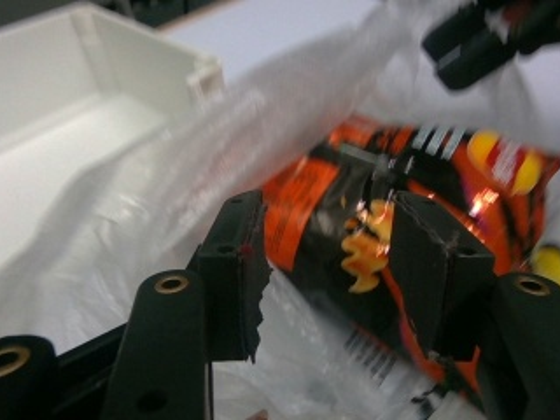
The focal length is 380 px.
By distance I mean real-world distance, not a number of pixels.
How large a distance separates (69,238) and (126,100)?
0.173m

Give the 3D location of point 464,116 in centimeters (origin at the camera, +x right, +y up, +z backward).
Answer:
(16.2, 8.2, -32.6)

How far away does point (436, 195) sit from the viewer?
18.8cm

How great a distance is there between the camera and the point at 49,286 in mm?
247

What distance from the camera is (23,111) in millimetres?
348

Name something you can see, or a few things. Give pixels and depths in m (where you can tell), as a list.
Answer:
- film [186, 175]
- tray [28, 112]: 0.351 m
- packet [361, 210]: 0.191 m

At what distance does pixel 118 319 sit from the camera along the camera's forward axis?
9.03 inches

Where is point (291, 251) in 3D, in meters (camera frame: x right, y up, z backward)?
(0.006, -0.022, -0.200)

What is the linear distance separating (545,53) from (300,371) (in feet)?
1.499

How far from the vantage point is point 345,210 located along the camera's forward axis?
194mm

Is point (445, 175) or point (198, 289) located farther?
point (445, 175)

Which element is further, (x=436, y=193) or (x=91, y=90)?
(x=91, y=90)

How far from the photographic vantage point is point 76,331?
22.6cm

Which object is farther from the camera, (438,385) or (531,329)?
(438,385)

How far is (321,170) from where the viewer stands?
212 mm

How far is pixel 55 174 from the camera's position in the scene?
31.9 centimetres

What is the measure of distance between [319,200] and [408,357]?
0.305ft

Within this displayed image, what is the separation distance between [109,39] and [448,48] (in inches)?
11.47
